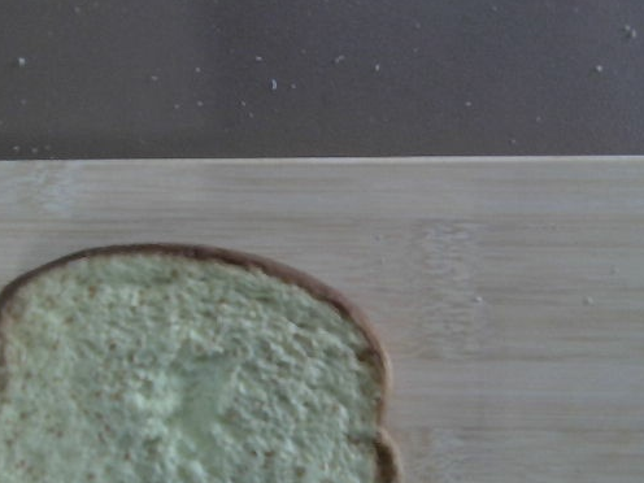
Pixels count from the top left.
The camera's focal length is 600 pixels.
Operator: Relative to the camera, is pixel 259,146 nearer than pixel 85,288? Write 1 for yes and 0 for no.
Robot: 0
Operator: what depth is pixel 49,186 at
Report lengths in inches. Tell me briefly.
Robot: About 6.8 in from the camera.
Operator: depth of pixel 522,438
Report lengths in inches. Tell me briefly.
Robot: 6.4 in from the camera.
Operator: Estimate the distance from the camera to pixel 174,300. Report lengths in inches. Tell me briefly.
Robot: 5.8 in from the camera.
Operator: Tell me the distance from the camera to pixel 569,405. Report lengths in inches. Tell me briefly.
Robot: Roughly 6.3 in.
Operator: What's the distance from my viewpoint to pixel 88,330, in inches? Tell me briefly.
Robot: Somewhere near 5.8 in.
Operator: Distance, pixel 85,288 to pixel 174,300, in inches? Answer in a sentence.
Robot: I get 0.9 in.
